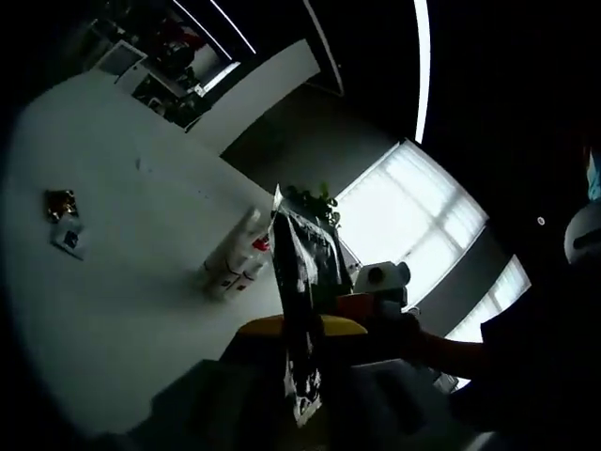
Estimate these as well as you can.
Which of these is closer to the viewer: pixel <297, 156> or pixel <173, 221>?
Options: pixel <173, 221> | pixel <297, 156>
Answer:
pixel <173, 221>
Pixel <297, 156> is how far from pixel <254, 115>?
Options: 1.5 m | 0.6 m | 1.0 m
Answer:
1.0 m
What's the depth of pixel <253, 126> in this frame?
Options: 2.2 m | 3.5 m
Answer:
3.5 m
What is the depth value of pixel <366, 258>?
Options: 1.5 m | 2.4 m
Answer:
2.4 m
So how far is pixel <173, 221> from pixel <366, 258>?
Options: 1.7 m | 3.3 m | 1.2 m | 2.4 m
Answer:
2.4 m
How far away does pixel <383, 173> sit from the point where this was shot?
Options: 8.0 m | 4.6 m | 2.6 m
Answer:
2.6 m
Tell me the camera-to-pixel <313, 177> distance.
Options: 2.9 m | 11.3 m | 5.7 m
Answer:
2.9 m
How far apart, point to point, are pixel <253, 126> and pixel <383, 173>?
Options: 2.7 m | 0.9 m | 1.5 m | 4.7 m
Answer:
2.7 m
